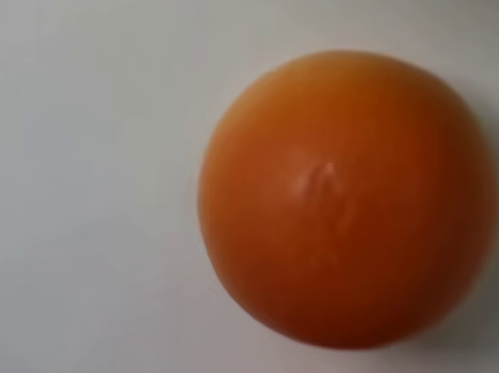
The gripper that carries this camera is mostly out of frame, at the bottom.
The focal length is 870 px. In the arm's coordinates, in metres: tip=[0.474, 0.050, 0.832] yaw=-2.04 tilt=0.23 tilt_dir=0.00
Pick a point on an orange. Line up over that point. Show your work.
Orange: at (348, 196)
Going straight down, the gripper lands at: (333, 242)
Offset right in the image ≈ 0.003 m
Offset up in the image ≈ 0.009 m
Image right, in the arm's axes = (cos(yaw), sin(yaw)) = (cos(-2.04), sin(-2.04)) = (-0.452, -0.892)
Image up, in the arm's axes = (-sin(yaw), cos(yaw)) = (0.892, -0.452)
Move = offset right * image right + offset up * image up = 0.003 * (-0.452, -0.892) + 0.009 * (0.892, -0.452) = (0.007, -0.007) m
Target = tip + move = (0.474, 0.050) + (0.007, -0.007) = (0.481, 0.043) m
Length of the move = sqrt(0.007^2 + (-0.007)^2) = 0.010 m
Lined up to begin with (within 0.02 m)? 0.010 < 0.02, so yes
